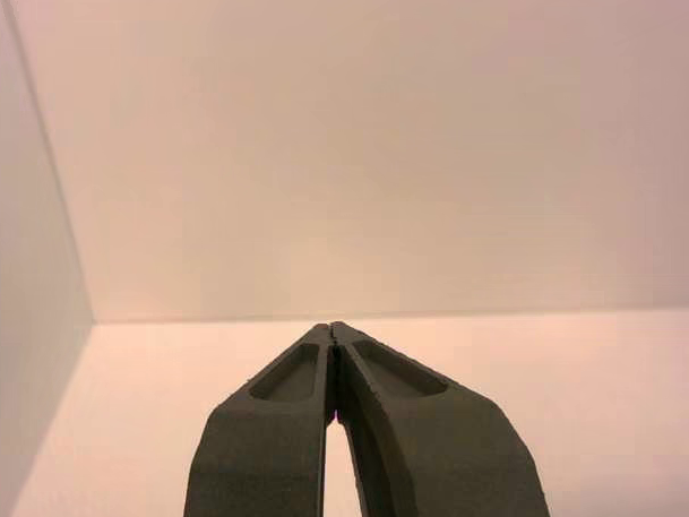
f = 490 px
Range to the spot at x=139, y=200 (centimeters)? 56.3
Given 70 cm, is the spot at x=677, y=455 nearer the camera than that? yes
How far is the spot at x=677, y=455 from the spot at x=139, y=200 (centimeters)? 65.2
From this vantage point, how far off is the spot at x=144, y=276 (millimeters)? 623
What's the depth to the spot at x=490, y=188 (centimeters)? 59.8
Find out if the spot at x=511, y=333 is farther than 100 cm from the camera no
